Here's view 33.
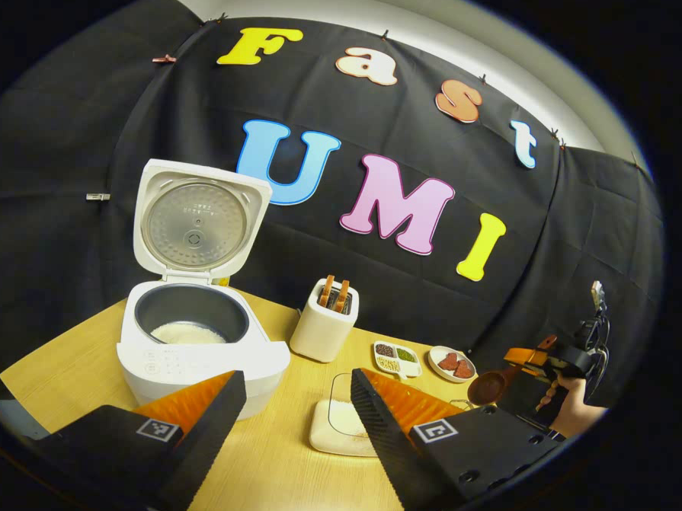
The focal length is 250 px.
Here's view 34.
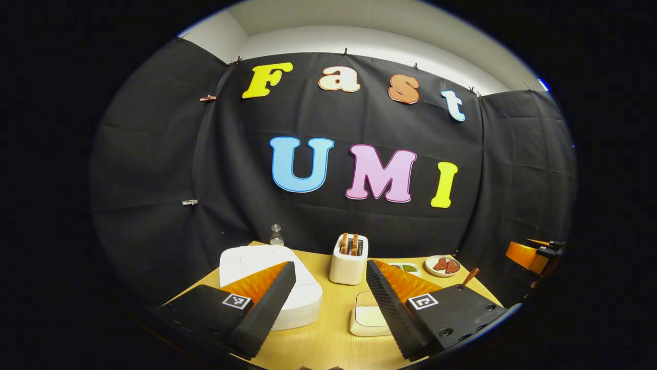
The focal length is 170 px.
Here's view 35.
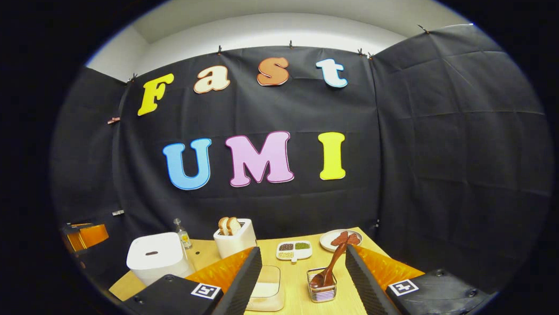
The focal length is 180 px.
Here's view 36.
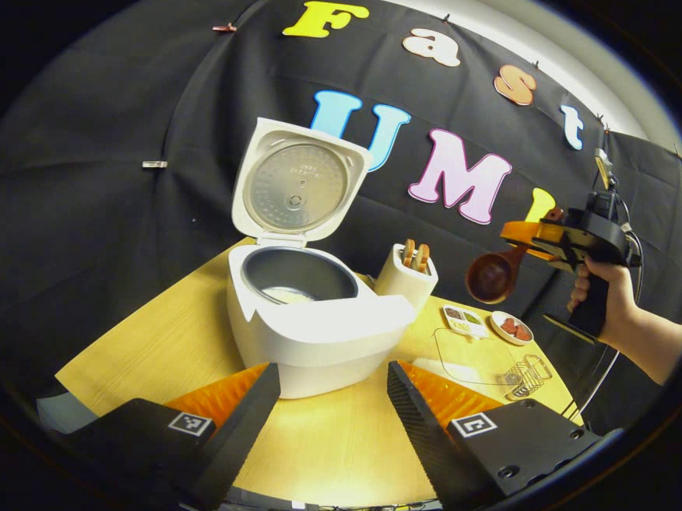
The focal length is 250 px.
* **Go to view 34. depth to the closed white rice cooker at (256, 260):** 430 millimeters
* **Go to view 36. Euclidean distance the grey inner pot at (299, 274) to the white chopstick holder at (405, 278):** 246 millimeters
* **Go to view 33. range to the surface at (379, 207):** 772 millimeters
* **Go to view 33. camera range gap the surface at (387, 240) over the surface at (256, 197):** 377 millimeters
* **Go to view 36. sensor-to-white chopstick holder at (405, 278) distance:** 570 millimeters
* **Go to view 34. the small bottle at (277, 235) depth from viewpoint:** 682 millimeters
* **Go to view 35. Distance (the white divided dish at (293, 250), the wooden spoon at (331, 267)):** 315 millimeters
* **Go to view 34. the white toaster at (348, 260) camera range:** 508 millimeters
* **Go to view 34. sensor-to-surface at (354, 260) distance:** 505 millimeters
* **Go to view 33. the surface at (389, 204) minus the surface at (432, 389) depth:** 215 millimeters
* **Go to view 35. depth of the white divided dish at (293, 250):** 632 millimeters
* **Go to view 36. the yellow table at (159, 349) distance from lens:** 301 millimeters
